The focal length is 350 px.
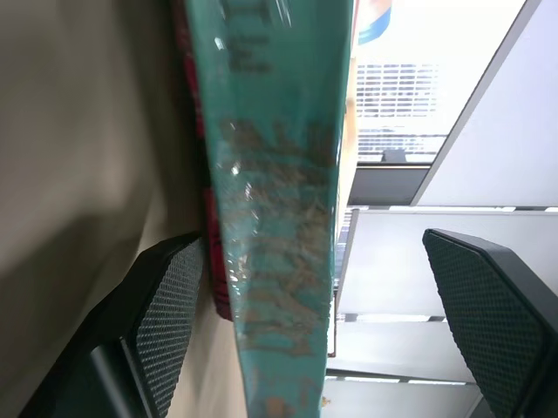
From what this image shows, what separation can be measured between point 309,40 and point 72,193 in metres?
0.057

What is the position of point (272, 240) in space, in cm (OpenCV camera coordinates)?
(-0.2, 0.8, 9.4)

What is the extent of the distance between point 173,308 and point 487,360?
0.069m

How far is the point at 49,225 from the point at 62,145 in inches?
0.62

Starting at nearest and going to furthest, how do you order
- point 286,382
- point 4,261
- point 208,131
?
1. point 4,261
2. point 208,131
3. point 286,382

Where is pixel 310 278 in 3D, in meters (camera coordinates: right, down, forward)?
(0.009, 0.020, 0.101)

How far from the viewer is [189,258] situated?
0.295 ft

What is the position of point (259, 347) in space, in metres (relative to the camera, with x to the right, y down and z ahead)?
(-0.007, 0.047, 0.119)

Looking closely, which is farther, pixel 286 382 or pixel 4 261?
pixel 286 382

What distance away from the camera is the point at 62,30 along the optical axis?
0.214ft

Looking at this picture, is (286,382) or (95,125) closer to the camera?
(95,125)

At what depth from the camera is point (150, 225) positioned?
10.1 centimetres

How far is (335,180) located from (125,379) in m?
0.060

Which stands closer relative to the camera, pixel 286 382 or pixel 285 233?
pixel 285 233

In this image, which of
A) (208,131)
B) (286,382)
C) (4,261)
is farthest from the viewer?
(286,382)

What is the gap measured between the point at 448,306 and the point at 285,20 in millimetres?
81

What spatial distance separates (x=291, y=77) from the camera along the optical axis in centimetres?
7.2

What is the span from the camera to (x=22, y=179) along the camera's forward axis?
0.194 ft

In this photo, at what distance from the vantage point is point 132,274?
0.241ft

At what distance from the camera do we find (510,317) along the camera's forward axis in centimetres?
6.5

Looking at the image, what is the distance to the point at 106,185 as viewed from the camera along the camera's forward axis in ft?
0.262

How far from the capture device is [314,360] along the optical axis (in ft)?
0.392
